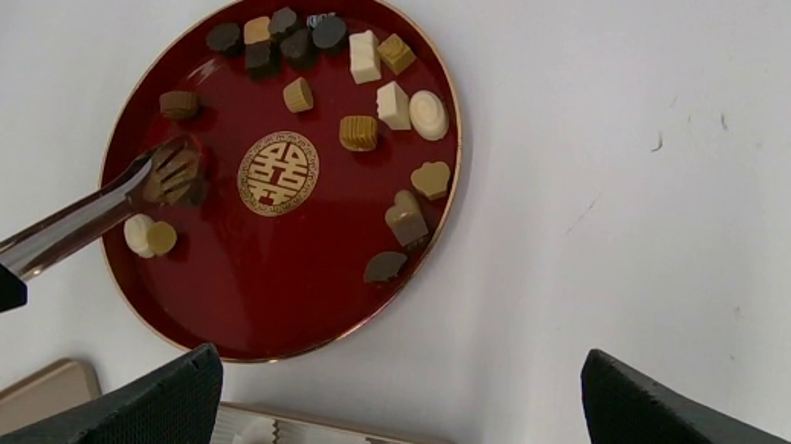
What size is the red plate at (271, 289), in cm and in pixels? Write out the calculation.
Actual size ~ 29.6 cm
Opposite edges: (169, 338), (390, 8)
Size in pixels = sqrt((390 - 169)**2 + (338 - 8)**2) = 397 px
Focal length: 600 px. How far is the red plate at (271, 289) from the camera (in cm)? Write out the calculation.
Depth = focal length * actual size / size in pixels = 600 * 29.6 / 397 = 44.7 cm
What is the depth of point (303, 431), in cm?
40.7
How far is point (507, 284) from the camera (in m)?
0.402
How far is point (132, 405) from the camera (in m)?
0.103
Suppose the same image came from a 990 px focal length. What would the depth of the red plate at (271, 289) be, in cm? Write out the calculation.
Depth = focal length * actual size / size in pixels = 990 * 29.6 / 397 = 73.8 cm
